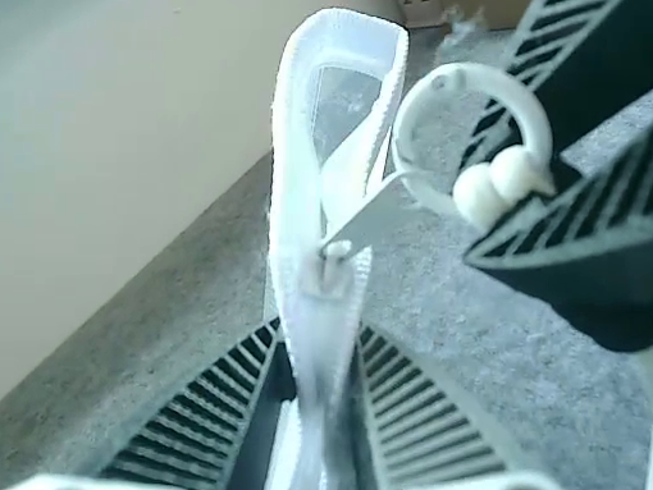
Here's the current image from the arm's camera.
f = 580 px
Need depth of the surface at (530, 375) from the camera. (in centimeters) 27.0
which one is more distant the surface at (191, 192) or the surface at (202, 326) surface at (191, 192)
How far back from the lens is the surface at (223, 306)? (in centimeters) 41.9
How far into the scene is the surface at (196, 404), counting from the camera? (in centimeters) 9.9
